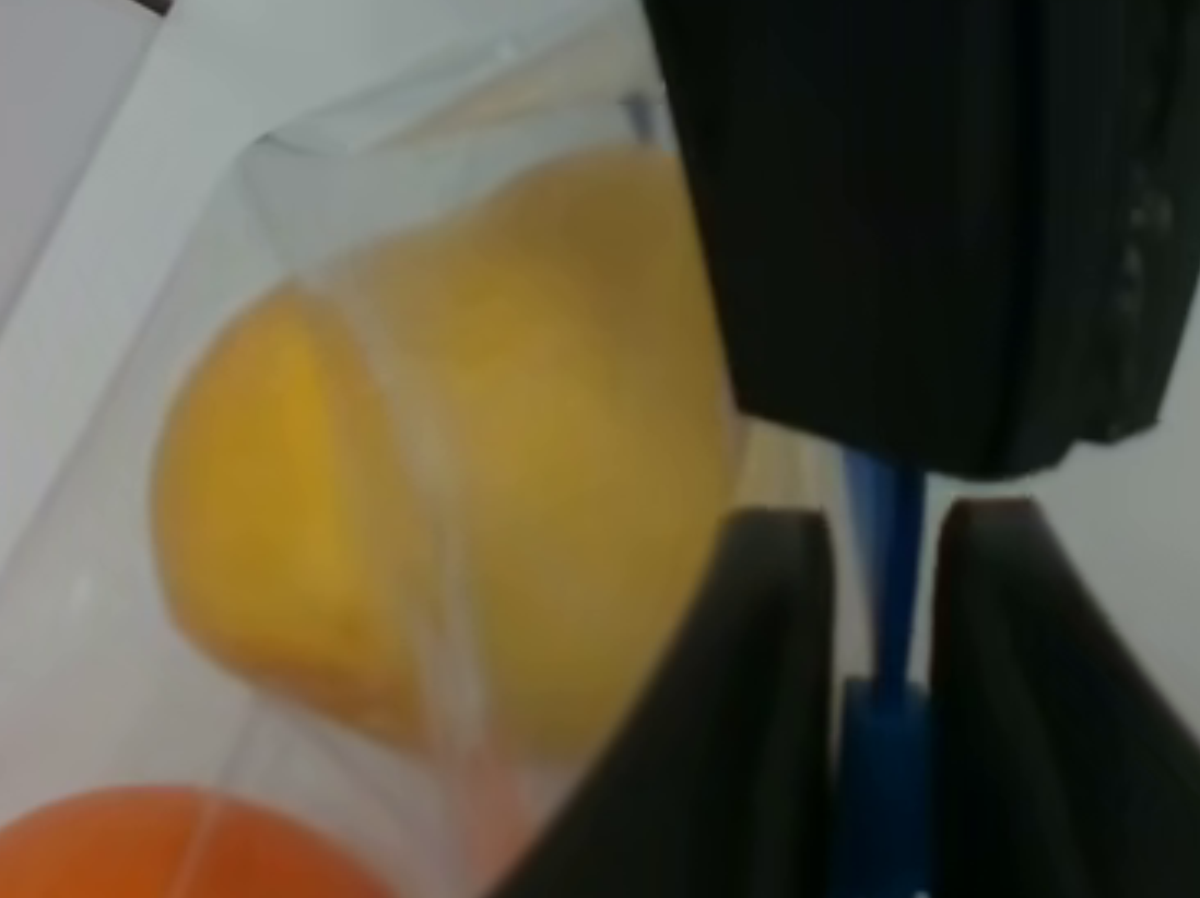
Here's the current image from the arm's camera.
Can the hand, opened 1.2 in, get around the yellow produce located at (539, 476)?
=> No.
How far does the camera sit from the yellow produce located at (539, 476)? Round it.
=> 10 in.
